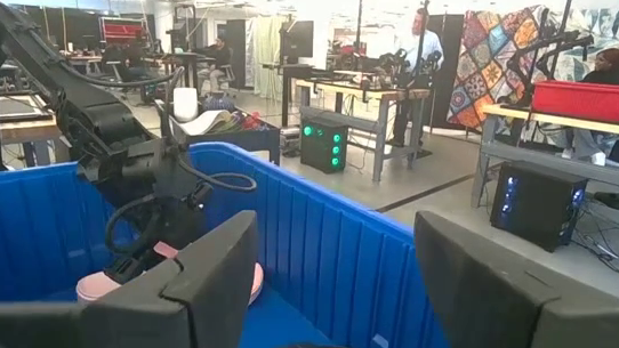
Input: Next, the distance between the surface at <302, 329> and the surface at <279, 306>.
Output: About 56 millimetres.
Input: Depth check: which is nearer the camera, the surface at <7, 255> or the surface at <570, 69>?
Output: The surface at <7, 255>.
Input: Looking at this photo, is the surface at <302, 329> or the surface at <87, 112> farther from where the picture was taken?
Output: The surface at <302, 329>.
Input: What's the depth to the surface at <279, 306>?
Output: About 555 millimetres.
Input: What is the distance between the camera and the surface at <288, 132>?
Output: About 4159 millimetres.
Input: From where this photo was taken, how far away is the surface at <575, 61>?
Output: About 3099 millimetres.
